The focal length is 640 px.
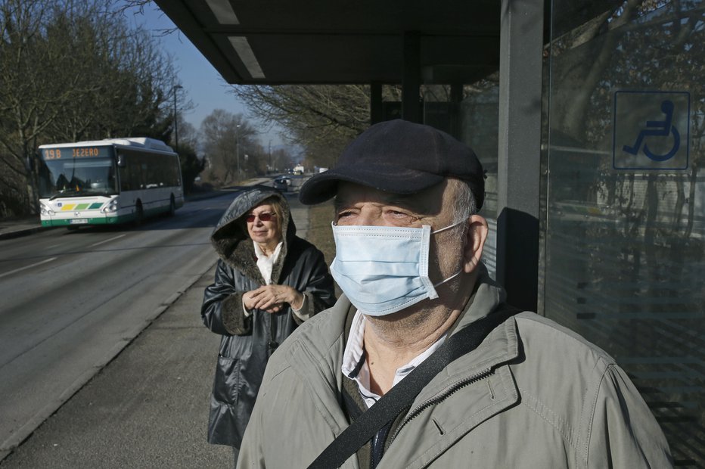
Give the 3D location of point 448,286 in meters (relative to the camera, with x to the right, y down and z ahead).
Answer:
(0.25, 0.14, 1.66)

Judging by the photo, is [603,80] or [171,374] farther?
[171,374]

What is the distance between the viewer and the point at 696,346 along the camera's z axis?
2.66m

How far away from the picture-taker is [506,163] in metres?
2.90

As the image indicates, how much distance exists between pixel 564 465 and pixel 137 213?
22.6 m

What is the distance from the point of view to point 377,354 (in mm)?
1732

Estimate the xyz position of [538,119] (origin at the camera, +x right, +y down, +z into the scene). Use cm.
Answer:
(85, -52, 290)

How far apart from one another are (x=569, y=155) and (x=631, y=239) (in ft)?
1.52

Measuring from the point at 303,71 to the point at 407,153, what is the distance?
7307 millimetres

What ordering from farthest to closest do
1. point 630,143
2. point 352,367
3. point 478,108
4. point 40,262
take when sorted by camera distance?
point 40,262 > point 478,108 > point 630,143 > point 352,367

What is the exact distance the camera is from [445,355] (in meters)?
1.47

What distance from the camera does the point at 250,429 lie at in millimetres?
1760

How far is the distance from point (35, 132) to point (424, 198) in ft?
90.8

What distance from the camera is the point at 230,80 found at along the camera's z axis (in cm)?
864

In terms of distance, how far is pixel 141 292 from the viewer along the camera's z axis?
33.3 feet

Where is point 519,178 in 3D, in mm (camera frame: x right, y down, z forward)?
(763, -254, 2906)

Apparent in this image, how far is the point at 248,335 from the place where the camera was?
10.2ft

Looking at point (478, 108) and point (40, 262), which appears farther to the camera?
point (40, 262)

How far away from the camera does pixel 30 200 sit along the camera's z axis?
26.8 m

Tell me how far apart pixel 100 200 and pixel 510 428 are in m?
20.4

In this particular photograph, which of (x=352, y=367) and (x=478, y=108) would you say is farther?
(x=478, y=108)

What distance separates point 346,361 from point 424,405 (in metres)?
0.32

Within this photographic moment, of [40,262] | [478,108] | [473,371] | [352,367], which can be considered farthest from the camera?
[40,262]
